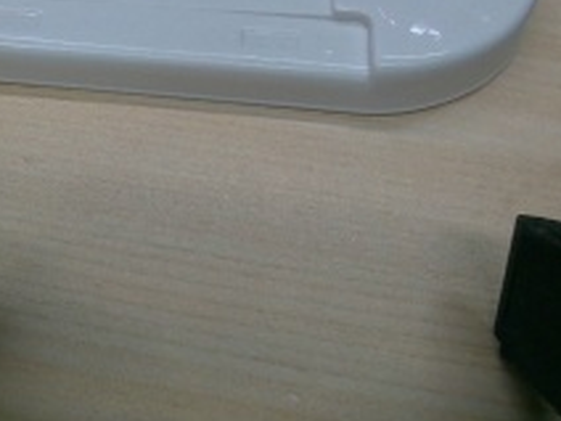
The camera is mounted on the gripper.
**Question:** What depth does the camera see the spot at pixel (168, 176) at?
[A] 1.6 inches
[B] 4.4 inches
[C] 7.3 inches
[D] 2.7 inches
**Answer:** B

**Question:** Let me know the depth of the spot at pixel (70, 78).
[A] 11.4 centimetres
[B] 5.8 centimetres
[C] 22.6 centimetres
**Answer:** A

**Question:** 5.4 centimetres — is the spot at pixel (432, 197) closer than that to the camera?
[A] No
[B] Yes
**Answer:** A

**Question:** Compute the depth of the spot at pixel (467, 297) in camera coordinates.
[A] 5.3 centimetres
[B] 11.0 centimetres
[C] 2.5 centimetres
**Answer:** B

